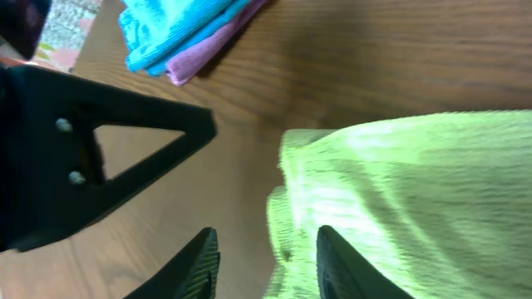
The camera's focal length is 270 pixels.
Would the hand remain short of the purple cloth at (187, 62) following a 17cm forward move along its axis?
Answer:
Yes
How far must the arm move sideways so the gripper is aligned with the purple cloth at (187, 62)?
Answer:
My estimate is 8.0cm left.
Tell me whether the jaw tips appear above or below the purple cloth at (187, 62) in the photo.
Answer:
In the photo, the jaw tips are below the purple cloth at (187, 62).
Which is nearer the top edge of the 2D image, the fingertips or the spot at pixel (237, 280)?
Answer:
The fingertips are closer to the top edge than the spot at pixel (237, 280).
